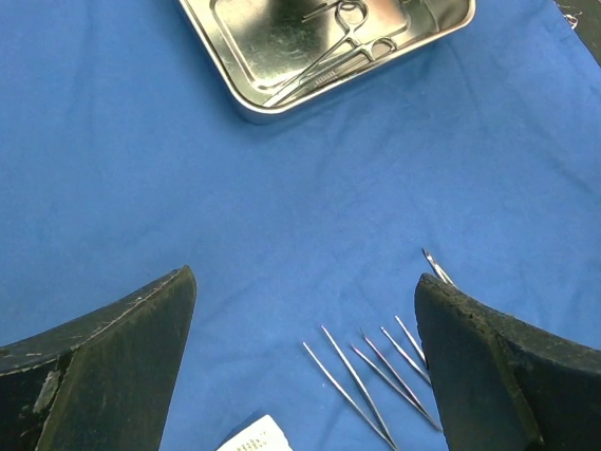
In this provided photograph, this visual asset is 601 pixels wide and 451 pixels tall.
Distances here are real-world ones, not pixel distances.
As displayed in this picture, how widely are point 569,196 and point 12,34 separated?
505mm

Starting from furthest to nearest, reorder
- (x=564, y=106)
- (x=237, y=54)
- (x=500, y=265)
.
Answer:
(x=564, y=106) → (x=500, y=265) → (x=237, y=54)

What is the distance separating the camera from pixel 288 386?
317 millimetres

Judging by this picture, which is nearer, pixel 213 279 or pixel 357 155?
pixel 213 279

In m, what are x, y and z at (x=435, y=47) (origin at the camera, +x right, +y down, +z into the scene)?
(0.130, -0.171, 0.394)

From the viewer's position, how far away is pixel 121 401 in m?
0.094

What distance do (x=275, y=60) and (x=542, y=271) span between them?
1.030 feet

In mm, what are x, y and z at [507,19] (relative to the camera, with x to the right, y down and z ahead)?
(213, -211, 420)

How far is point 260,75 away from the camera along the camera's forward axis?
34.9 cm

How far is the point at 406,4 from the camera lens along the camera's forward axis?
0.395 metres

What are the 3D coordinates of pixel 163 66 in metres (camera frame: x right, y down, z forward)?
(-0.109, -0.126, 0.329)

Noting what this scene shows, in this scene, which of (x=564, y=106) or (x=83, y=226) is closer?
(x=83, y=226)

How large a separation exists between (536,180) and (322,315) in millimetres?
253

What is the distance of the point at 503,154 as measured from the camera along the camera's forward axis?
0.396m

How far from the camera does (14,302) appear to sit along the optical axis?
0.920 feet

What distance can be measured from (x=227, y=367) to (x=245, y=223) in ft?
0.359

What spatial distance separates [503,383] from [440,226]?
303 millimetres

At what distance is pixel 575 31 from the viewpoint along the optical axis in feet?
1.481

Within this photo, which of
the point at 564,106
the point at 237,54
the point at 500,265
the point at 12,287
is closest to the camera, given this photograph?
the point at 12,287

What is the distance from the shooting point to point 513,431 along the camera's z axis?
0.248 feet

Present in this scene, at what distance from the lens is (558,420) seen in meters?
0.062

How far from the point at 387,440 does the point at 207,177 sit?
0.253m

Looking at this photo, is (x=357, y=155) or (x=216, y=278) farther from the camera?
(x=357, y=155)
